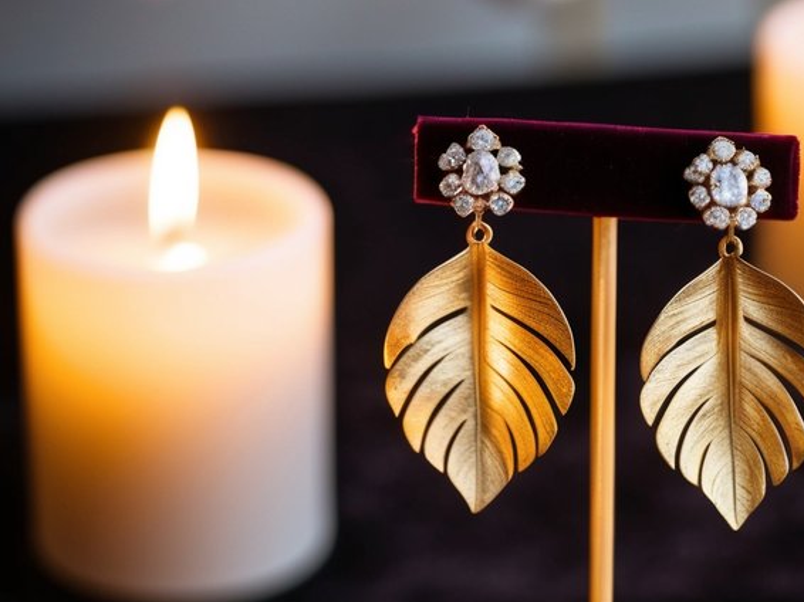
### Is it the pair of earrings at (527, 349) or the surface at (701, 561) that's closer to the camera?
pair of earrings at (527, 349)

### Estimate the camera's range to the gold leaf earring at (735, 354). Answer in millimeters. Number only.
623

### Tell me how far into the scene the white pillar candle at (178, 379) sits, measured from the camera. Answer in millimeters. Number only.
784

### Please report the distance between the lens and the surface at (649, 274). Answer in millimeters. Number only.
929

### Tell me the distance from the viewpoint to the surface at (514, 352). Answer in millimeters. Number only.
628

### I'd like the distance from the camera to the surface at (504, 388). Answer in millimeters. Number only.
628

